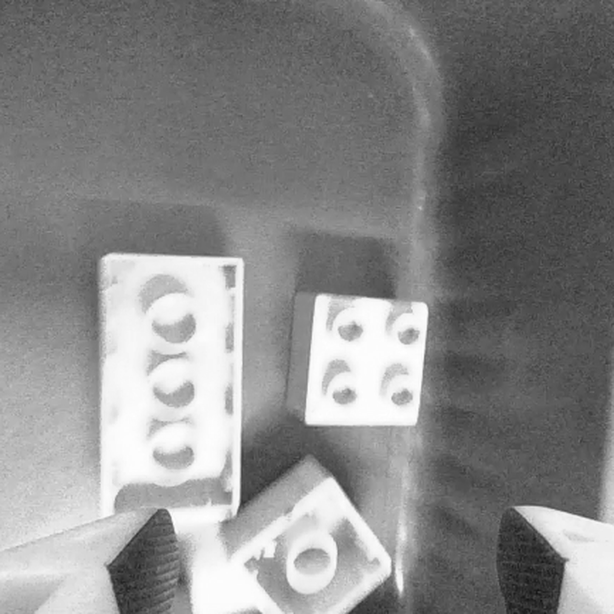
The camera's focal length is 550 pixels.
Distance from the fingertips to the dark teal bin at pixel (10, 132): 11.5 cm.
